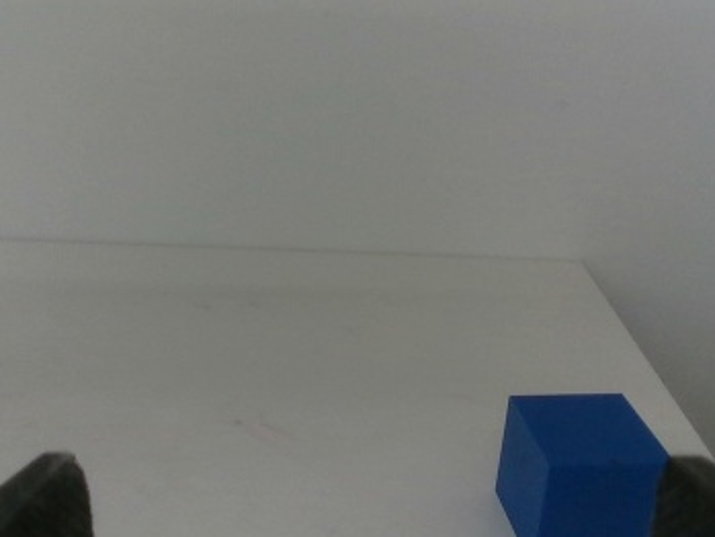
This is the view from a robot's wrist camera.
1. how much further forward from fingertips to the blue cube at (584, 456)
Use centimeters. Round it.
21 centimeters.
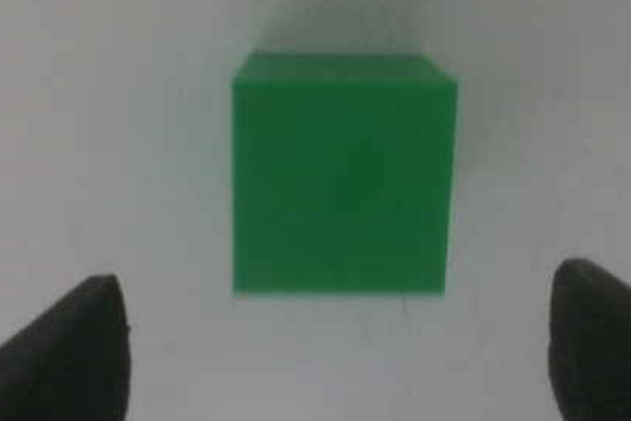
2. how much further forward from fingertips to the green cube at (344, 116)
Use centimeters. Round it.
4 centimeters.
